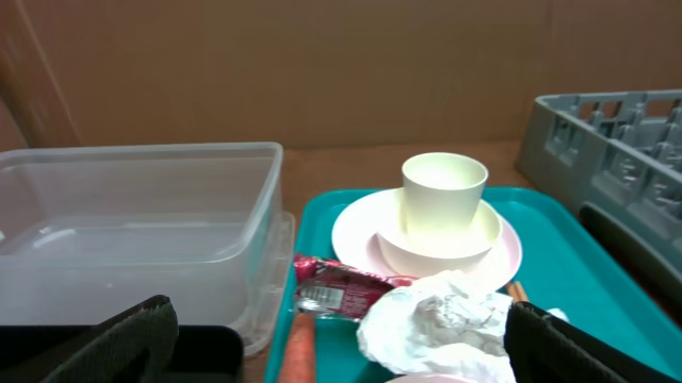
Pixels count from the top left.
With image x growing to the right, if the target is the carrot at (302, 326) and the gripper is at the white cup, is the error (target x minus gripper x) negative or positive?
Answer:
Negative.
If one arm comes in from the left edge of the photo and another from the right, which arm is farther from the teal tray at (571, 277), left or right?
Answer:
Left.
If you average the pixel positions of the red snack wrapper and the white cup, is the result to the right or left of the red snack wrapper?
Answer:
Right.
